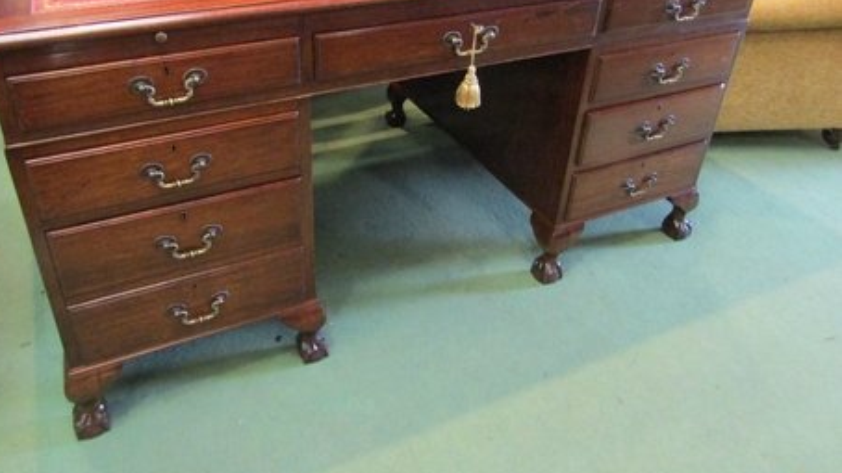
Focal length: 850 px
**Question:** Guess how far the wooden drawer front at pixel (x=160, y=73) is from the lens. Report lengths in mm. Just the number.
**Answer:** 1412

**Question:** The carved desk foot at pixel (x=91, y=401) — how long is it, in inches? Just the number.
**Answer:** 5.6

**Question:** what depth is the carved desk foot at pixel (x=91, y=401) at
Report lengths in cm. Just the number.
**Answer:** 168.1

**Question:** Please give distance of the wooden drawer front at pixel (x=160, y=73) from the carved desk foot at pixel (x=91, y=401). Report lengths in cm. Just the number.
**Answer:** 71.4

